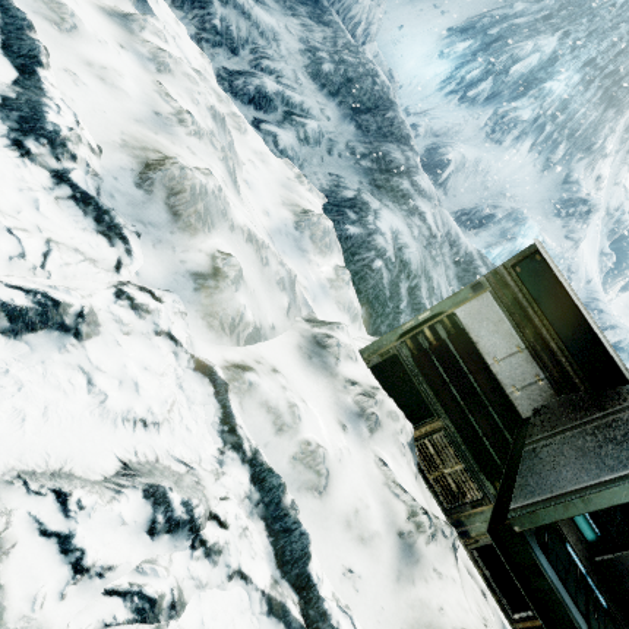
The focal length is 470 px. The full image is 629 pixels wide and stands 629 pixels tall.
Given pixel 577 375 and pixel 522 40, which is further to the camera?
pixel 522 40

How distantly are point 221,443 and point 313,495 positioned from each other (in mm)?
1413

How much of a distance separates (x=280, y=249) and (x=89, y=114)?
14.3ft

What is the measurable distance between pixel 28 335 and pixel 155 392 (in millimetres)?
1253

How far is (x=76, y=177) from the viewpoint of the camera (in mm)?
4977

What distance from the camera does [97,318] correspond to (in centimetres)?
398

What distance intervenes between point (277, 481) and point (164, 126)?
5651 mm

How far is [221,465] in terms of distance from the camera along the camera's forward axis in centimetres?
450

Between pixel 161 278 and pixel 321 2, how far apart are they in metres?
19.2

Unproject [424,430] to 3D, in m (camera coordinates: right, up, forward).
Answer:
(1.91, -2.09, 8.39)

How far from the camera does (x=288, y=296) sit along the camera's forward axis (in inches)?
320

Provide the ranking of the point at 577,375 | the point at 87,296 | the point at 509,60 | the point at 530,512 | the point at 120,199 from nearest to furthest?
the point at 87,296 → the point at 530,512 → the point at 120,199 → the point at 577,375 → the point at 509,60

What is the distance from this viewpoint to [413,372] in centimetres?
842

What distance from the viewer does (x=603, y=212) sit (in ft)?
126

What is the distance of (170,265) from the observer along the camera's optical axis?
562cm

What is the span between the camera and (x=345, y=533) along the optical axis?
5503 millimetres

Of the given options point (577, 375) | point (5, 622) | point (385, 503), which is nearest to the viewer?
point (5, 622)

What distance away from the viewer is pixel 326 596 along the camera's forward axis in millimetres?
4576

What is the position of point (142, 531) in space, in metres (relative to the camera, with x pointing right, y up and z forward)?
(-1.24, -1.56, 3.16)

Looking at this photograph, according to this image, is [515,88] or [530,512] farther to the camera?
[515,88]

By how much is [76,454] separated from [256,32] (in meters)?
14.6

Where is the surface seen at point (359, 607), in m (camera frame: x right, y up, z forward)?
(0.47, -3.22, 4.99)

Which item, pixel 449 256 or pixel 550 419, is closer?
pixel 550 419
